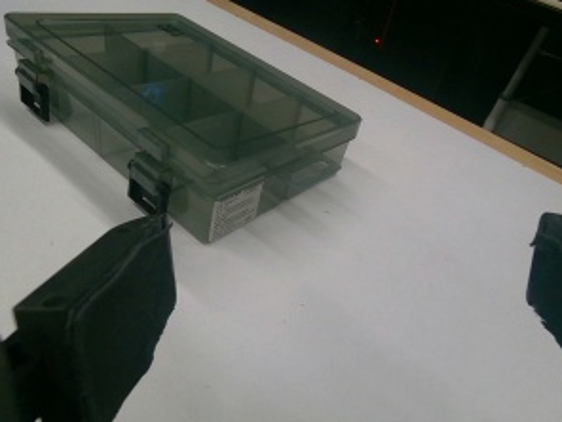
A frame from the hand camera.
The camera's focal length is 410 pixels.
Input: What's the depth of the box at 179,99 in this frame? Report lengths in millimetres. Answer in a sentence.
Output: That's 278 millimetres.
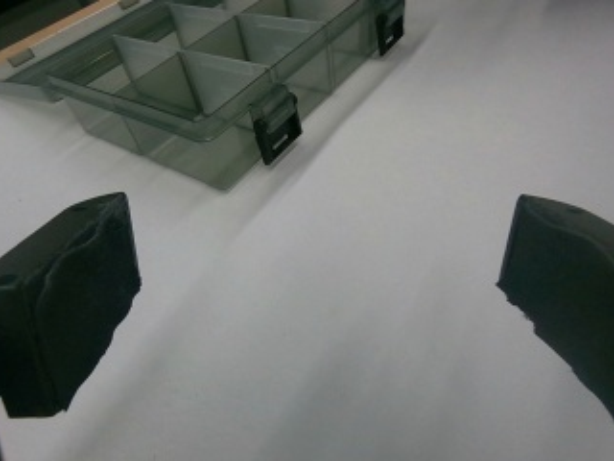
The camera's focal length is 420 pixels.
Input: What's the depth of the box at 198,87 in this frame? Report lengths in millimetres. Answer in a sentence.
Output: That's 233 millimetres.
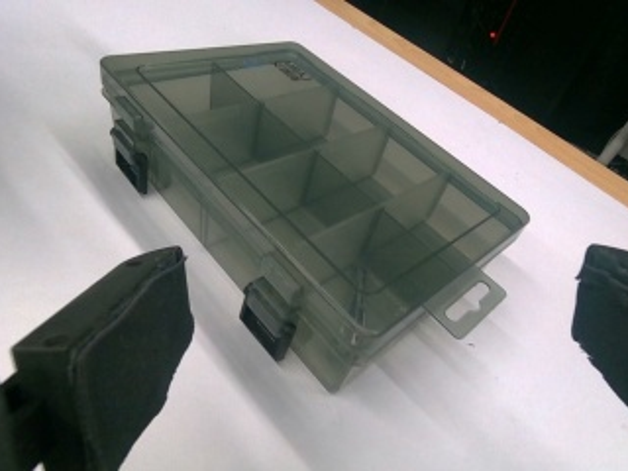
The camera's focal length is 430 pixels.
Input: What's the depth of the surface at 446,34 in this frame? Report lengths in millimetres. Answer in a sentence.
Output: That's 1407 millimetres.
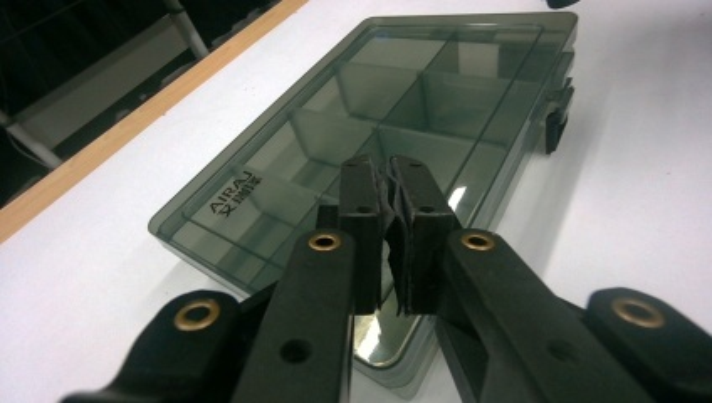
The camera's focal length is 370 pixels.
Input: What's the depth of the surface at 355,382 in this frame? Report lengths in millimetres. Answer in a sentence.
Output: That's 145 millimetres.
